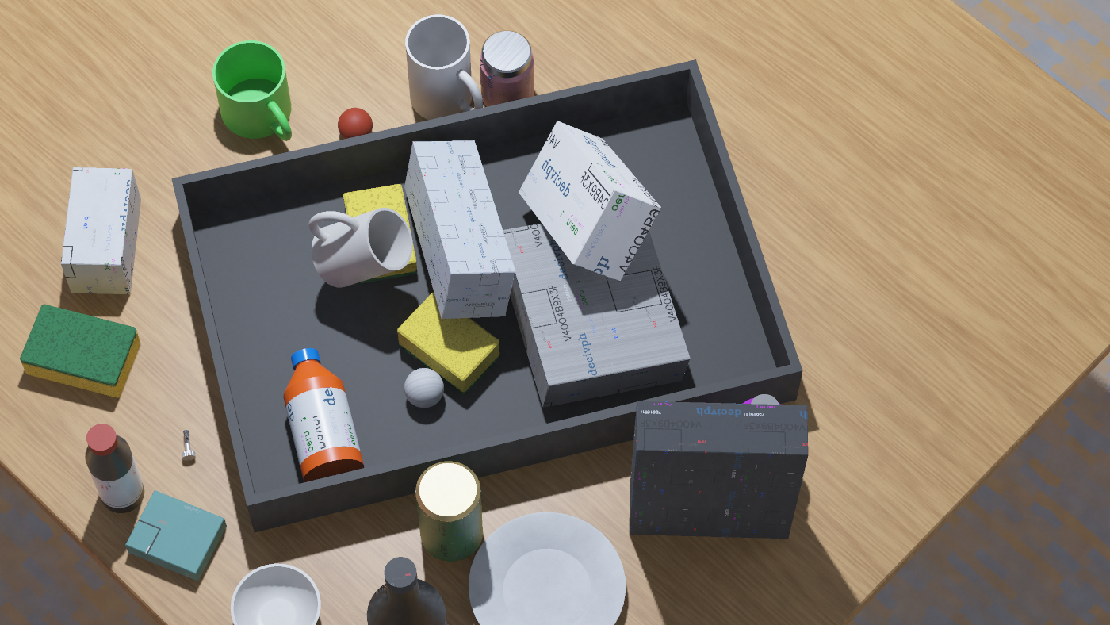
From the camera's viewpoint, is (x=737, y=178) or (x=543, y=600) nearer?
(x=543, y=600)

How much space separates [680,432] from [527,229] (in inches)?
14.83

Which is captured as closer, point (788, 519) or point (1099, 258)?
point (788, 519)

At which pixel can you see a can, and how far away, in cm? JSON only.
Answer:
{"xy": [449, 511], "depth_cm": 256.9}

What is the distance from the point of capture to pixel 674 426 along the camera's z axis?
8.201 ft

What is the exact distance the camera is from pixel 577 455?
272.9 centimetres

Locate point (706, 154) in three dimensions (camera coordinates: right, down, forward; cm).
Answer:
(17.2, -17.9, 287.7)

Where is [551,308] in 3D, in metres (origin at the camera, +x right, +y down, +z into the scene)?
(-0.004, -0.004, 2.728)

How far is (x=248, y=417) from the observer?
2744 mm

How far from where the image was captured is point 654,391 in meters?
2.76

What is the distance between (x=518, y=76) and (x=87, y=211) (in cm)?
49.9

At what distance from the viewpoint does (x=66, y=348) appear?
2.74 meters

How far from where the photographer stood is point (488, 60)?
111.71 inches

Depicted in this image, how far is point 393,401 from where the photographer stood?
275.3cm

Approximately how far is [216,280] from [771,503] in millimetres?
675

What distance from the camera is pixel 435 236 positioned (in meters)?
2.72

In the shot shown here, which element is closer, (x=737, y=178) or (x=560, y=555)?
(x=560, y=555)

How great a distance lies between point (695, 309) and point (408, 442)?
0.35 m

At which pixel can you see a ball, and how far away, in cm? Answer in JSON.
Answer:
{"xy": [354, 123], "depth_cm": 286.8}
